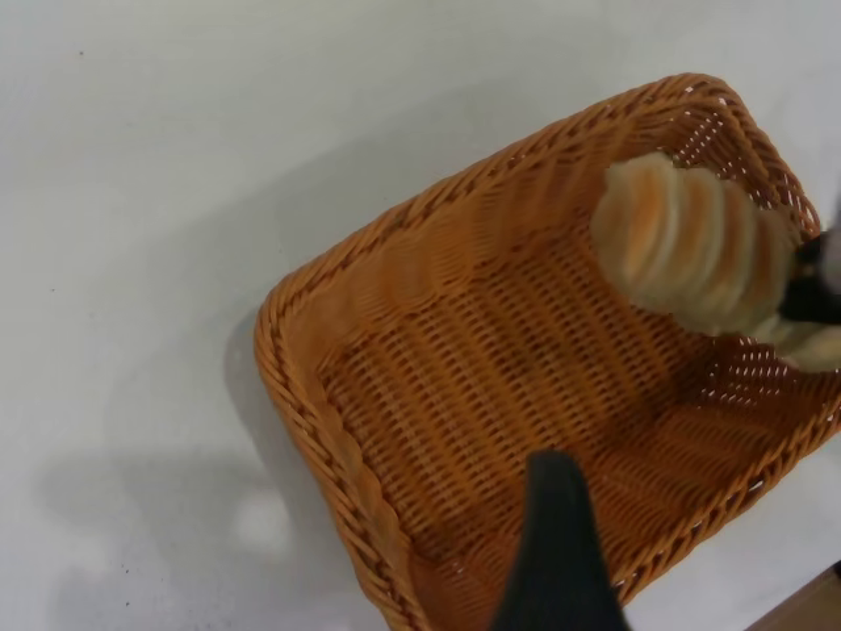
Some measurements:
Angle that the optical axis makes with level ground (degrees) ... 70
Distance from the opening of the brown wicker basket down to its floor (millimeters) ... 82
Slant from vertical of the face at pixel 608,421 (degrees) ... 87
